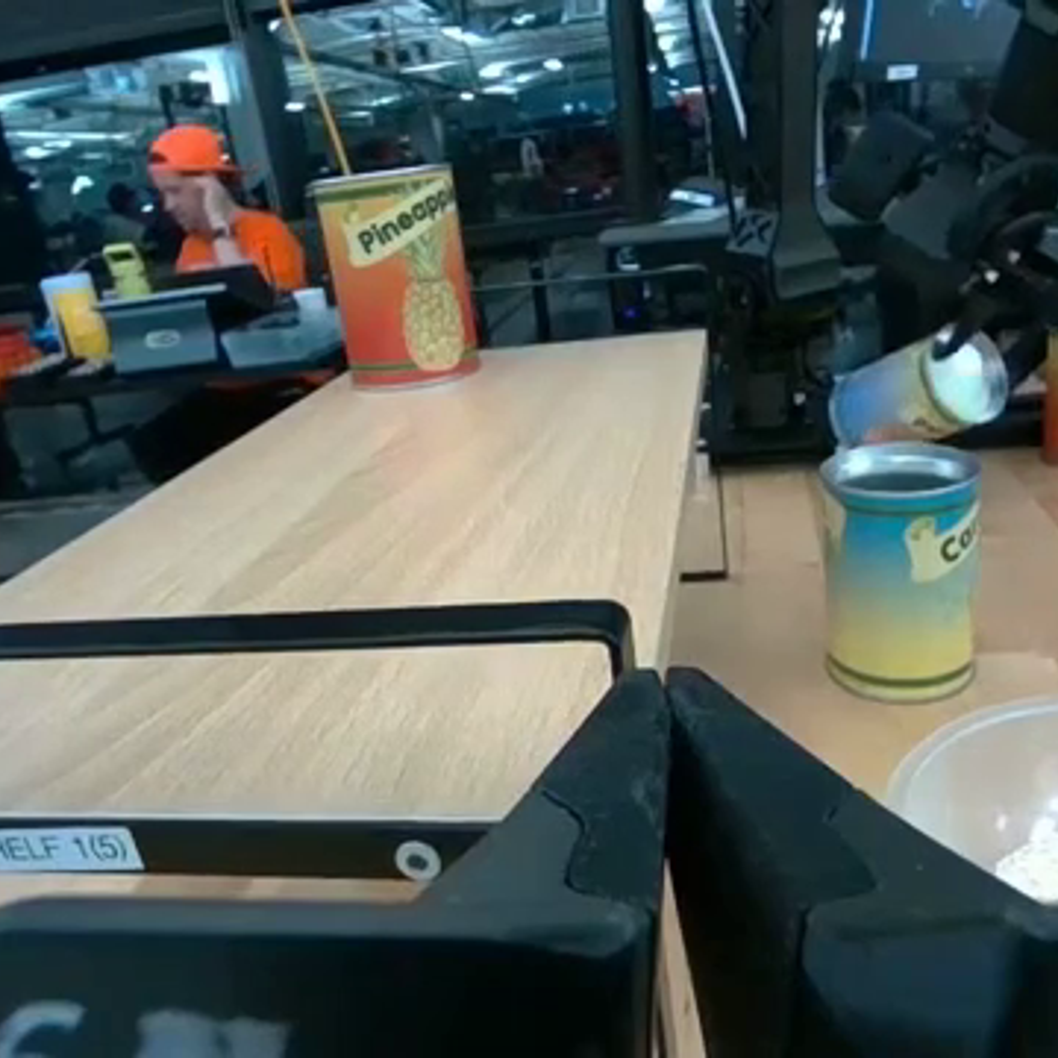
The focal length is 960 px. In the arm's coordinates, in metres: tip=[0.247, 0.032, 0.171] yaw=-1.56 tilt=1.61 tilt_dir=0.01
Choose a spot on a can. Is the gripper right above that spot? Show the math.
Can: at (900, 486)
Going straight down, the gripper lands at: (674, 937)
Offset right in the picture ≈ 0.122 m
Offset up in the picture ≈ 0.290 m
Picture right, in the arm's axes = (cos(yaw), sin(yaw)) = (cos(-1.56), sin(-1.56)) = (0.011, -1.000)
Picture up, in the arm's axes = (-sin(yaw), cos(yaw)) = (1.000, 0.011)
Move = offset right × picture right + offset up × picture up = 0.122 × (0.011, -1.000) + 0.290 × (1.000, 0.011) = (0.291, -0.119) m
New position = tip + move = (0.247, 0.032) + (0.291, -0.119) = (0.538, -0.087) m
Distance to move = √(0.291² + (-0.119)²) = 0.314 m
Lined up (within 0.02 m)? 0.314 ≥ 0.02, so no
